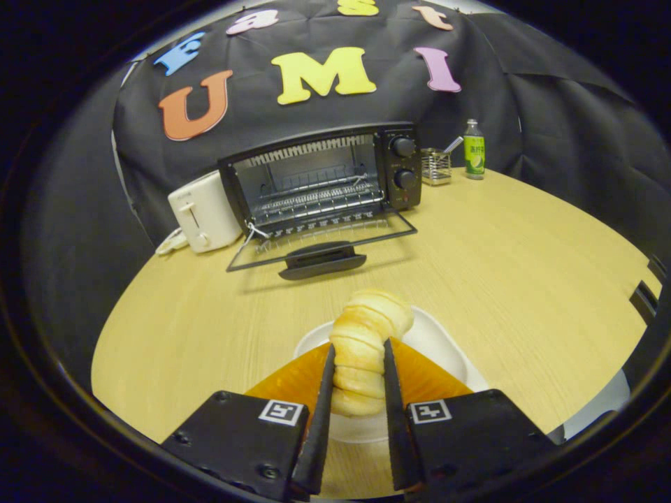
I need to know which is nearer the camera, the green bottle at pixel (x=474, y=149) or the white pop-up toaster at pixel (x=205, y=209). The white pop-up toaster
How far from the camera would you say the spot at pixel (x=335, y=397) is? ~10.4 cm
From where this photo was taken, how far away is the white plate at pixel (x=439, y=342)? ~16.6 cm
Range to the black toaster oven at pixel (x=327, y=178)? ~53.3 cm
